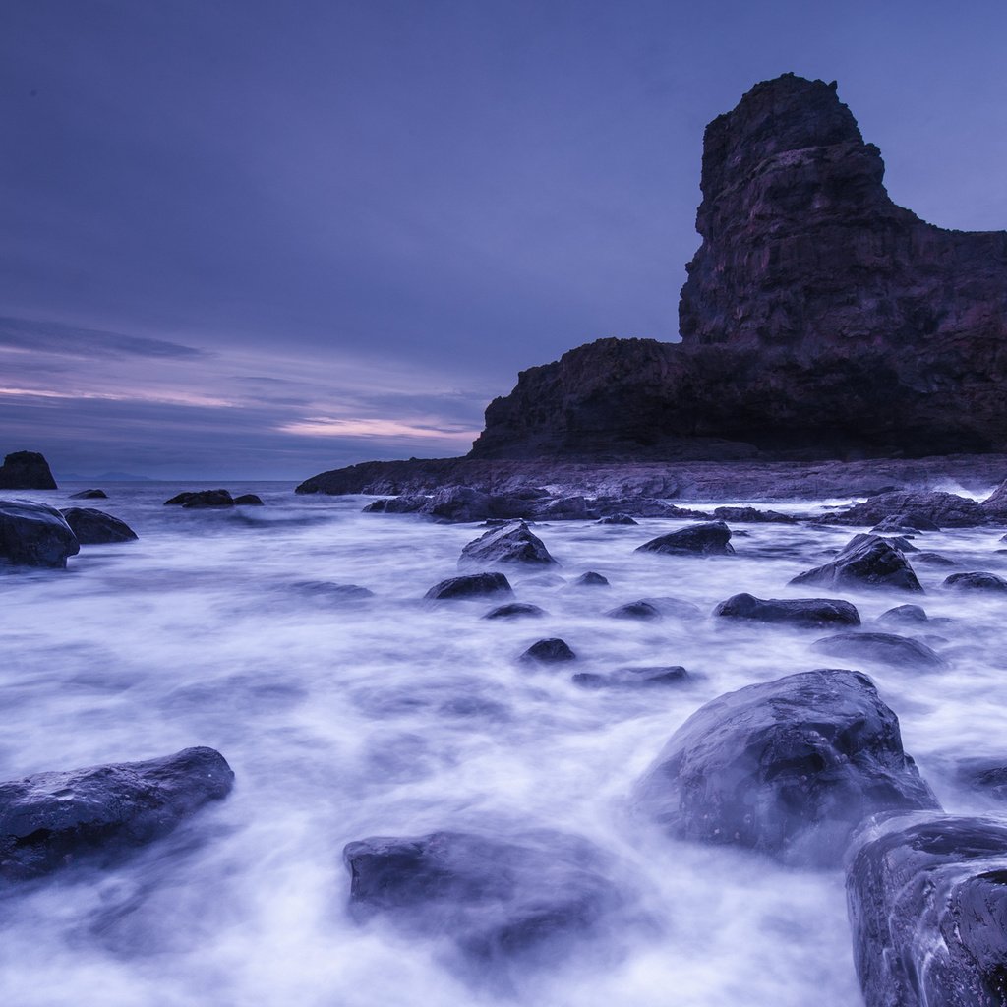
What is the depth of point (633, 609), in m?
4.363
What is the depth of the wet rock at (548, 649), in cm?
327.7
